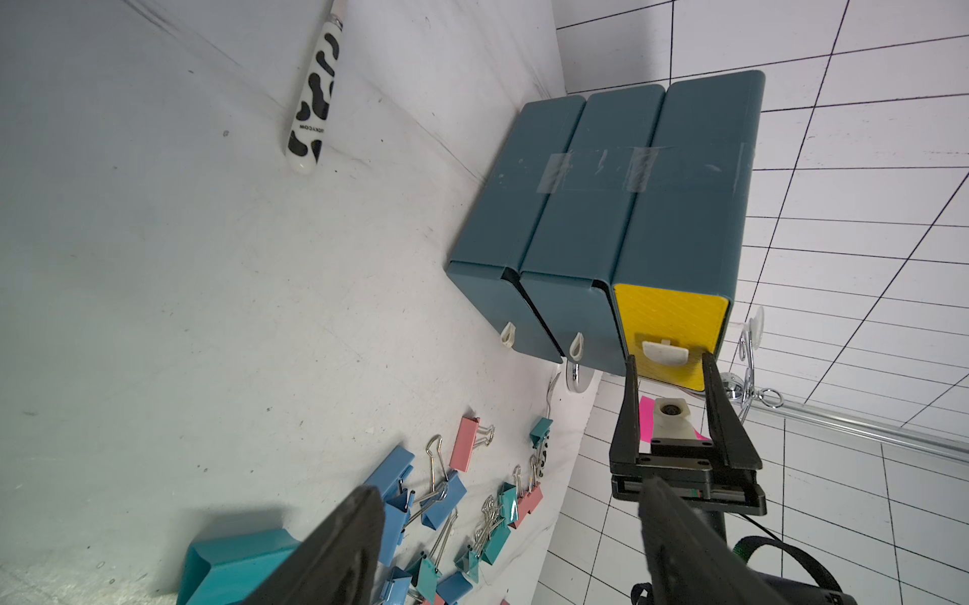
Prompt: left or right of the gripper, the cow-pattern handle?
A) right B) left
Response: B

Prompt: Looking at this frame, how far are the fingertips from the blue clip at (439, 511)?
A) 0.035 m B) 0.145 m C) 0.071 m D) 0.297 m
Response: D

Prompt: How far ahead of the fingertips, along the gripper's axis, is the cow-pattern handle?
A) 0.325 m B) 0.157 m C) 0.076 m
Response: B

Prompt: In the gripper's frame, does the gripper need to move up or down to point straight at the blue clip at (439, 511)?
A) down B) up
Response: A

